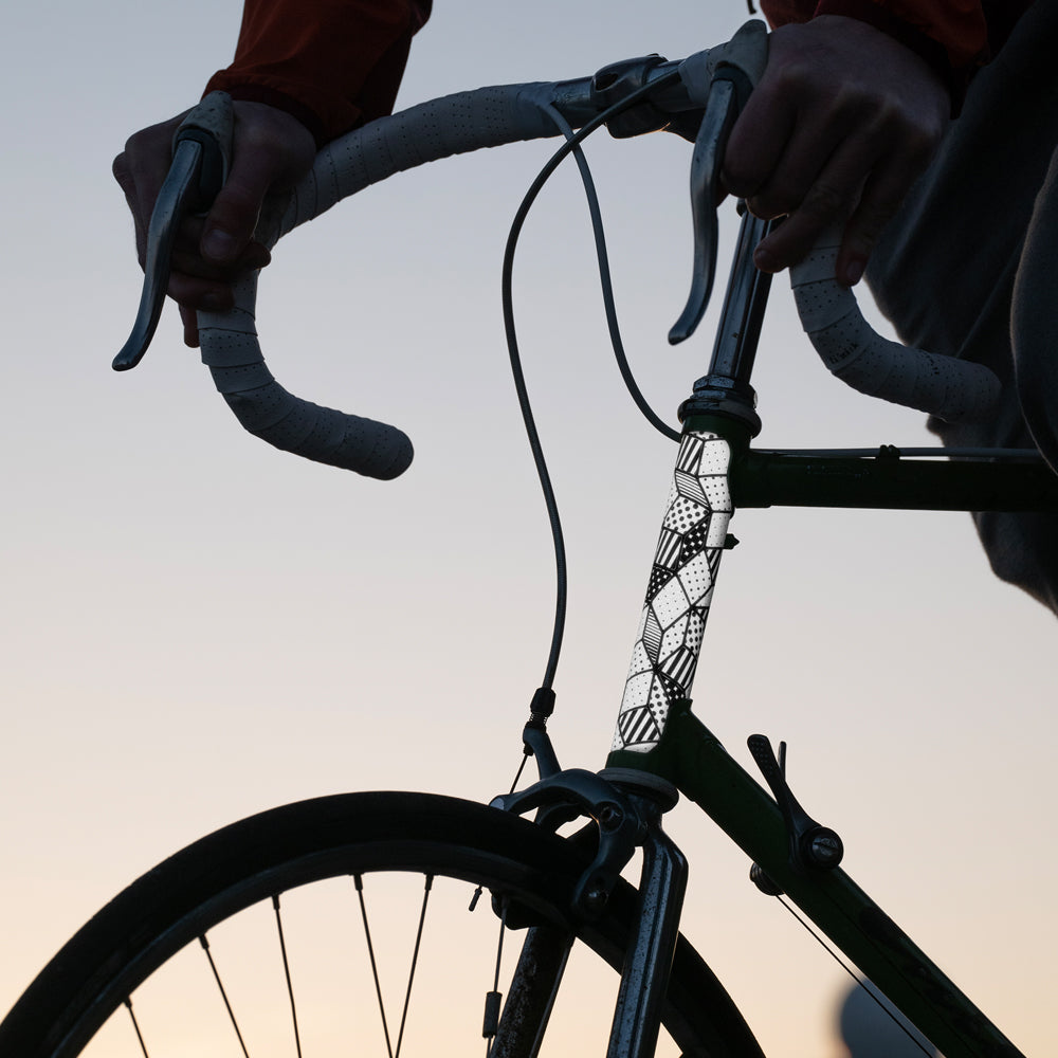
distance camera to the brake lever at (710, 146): 653 mm
